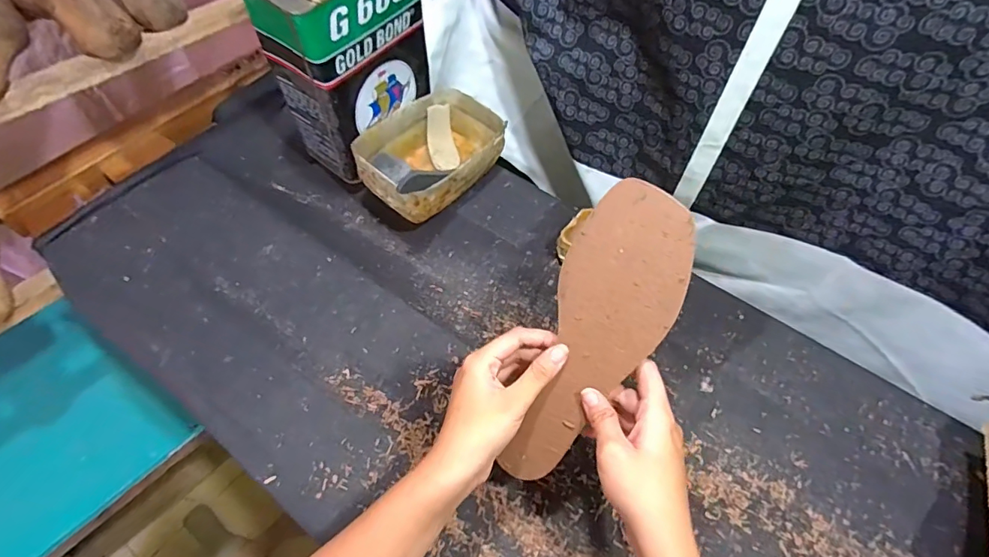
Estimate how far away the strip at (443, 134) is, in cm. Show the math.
Edge pixels: (434, 104), (447, 171)
Physical size ≈ 9.2 cm
Size in pixels = √((447 − 434)² + (171 − 104)²) = 68 px
Focal length ≈ 490 px
Distance from the camera = focal length × physical size / size in pixels = 490 × 9.2 / 68 = 66.3 cm
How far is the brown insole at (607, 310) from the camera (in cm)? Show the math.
Edge pixels: (651, 184), (533, 480)
Physical size ≈ 23.6 cm
Size in pixels = √((651 − 533)² + (480 − 184)²) = 319 px
Distance from the camera = focal length × physical size / size in pixels = 490 × 23.6 / 319 = 36.3 cm
